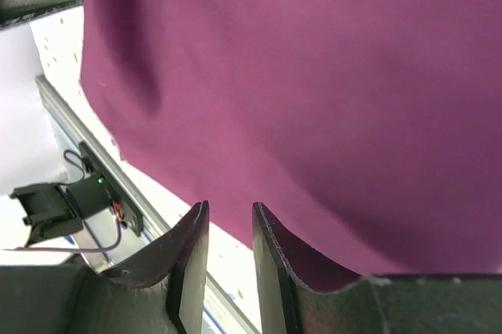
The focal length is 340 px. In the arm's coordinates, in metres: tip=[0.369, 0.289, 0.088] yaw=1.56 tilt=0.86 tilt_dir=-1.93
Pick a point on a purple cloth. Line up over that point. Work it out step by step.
Purple cloth: at (323, 88)
Spot straight below the gripper: (271, 182)
Error right in the image ~ 0.021 m
Error up in the image ~ 0.055 m
Image right, in the arm's axes = (cos(yaw), sin(yaw)) = (cos(1.56), sin(1.56)) = (0.011, 1.000)
Image up, in the arm's axes = (-sin(yaw), cos(yaw)) = (-1.000, 0.011)
Move = error right * image right + error up * image up = 0.021 * (0.011, 1.000) + 0.055 * (-1.000, 0.011) = (-0.055, 0.022) m
Goal = tip + move = (0.369, 0.289) + (-0.055, 0.022) = (0.314, 0.311) m
Length of the move = sqrt((-0.055)**2 + 0.022**2) = 0.059 m
Lined up already (within 0.02 m)? 0.059 >= 0.02, so no
